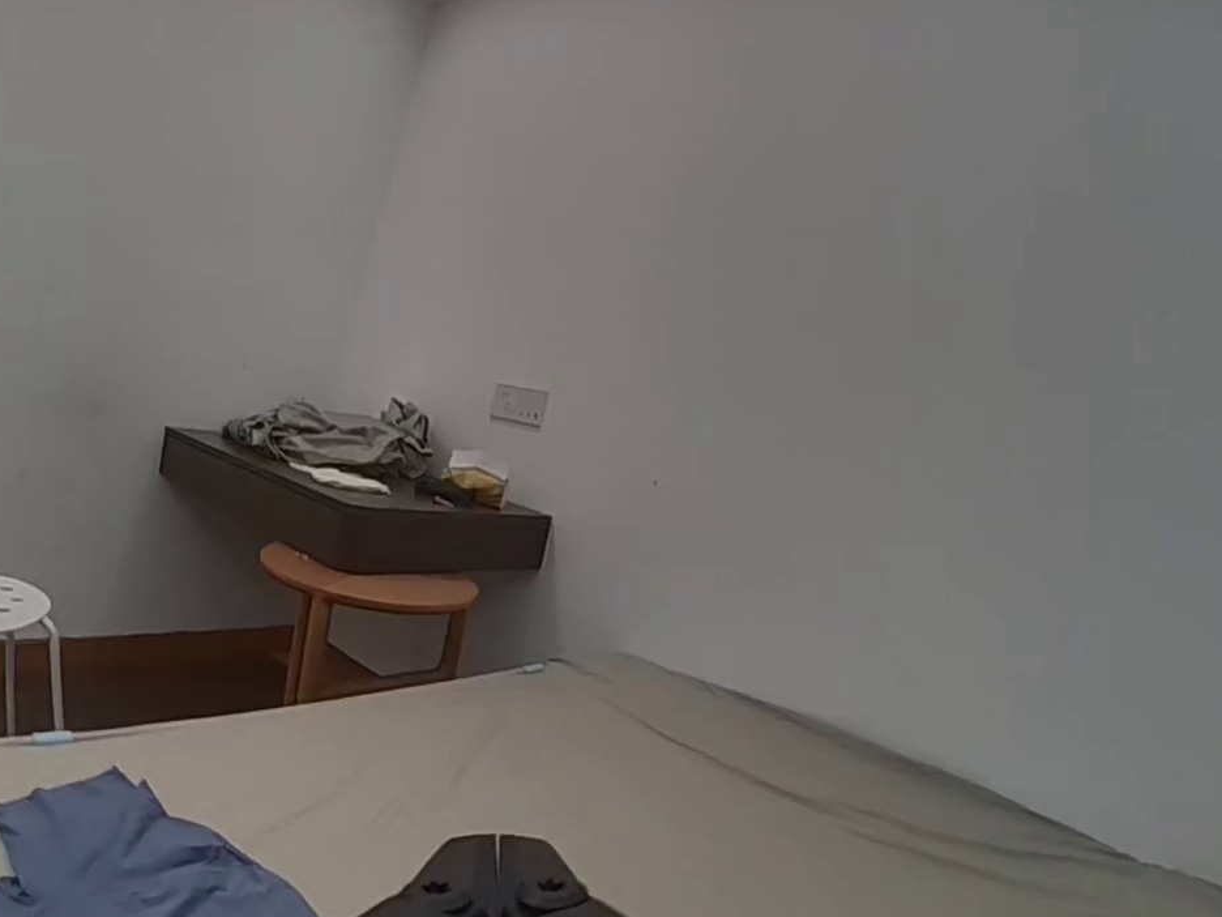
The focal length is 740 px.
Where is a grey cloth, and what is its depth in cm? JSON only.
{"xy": [308, 436], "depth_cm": 179.7}
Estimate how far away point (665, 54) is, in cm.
159.3
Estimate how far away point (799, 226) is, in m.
1.395
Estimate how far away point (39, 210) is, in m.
1.547
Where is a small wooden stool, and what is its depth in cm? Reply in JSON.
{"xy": [316, 589], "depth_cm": 128.4}
